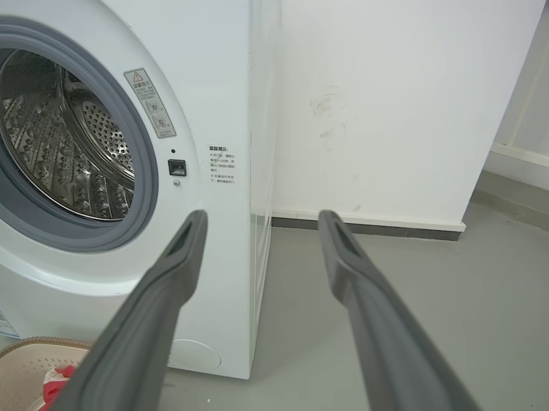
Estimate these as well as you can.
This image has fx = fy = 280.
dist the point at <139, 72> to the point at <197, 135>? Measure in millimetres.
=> That's roughly 96mm.
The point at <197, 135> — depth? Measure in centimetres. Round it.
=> Roughly 32cm.
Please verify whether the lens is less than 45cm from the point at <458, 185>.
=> no
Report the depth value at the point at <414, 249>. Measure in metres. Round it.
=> Maybe 1.01m.
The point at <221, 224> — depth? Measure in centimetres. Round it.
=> 38cm from the camera.
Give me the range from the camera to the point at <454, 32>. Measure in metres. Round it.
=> The camera is 0.73m from the point at <454, 32>.
